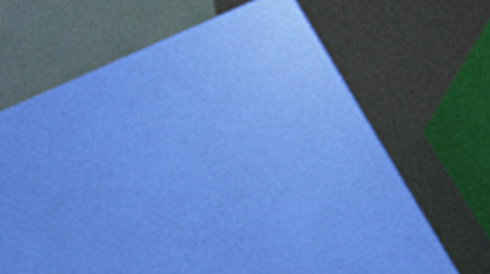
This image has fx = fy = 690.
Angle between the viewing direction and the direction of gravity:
21 degrees
